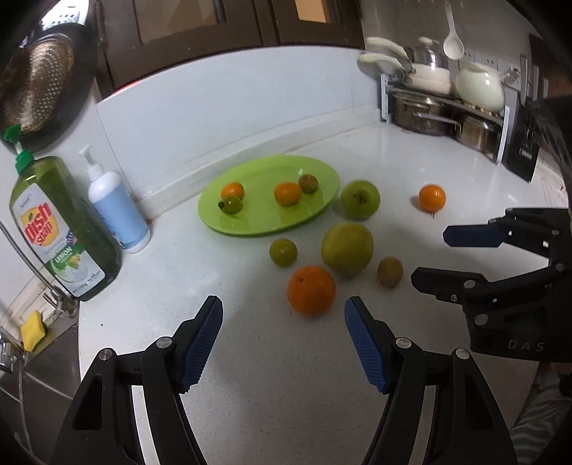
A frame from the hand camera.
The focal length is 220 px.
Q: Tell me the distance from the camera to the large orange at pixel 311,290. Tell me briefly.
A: The large orange at pixel 311,290 sits about 6.6 in away.
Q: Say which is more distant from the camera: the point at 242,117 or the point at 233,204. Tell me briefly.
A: It's the point at 242,117.
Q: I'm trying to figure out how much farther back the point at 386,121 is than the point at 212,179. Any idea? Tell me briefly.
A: My estimate is 7.1 in.
